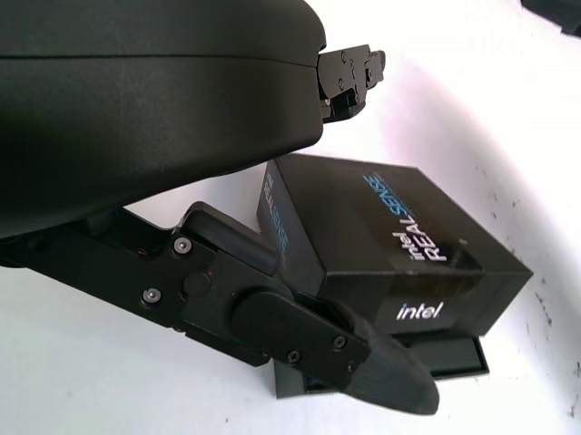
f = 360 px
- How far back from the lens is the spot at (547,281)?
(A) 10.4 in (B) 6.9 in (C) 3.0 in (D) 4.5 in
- A
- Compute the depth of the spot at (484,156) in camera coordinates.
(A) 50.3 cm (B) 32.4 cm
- B
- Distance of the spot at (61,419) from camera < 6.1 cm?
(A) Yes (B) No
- B
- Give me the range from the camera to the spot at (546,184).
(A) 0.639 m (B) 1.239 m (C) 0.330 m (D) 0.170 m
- C
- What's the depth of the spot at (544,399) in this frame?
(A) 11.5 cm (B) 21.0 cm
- B
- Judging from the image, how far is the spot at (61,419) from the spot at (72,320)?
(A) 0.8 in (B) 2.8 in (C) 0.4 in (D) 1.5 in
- D
